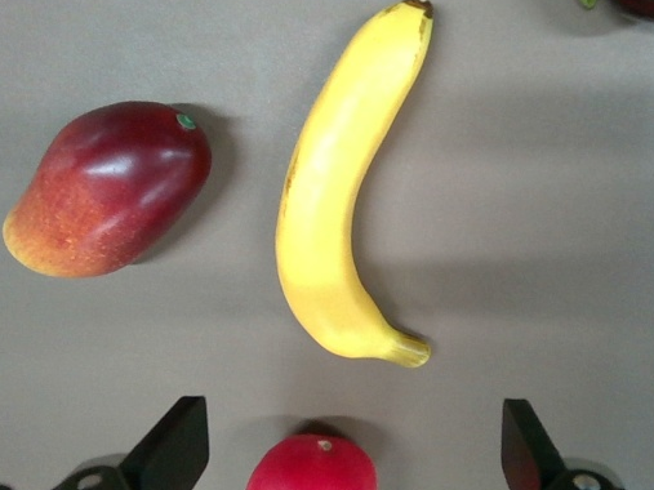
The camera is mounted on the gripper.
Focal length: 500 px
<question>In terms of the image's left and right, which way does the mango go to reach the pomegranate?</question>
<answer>right</answer>
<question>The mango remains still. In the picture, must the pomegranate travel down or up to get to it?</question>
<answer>up</answer>
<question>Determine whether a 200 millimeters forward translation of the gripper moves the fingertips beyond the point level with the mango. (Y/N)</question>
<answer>Y</answer>
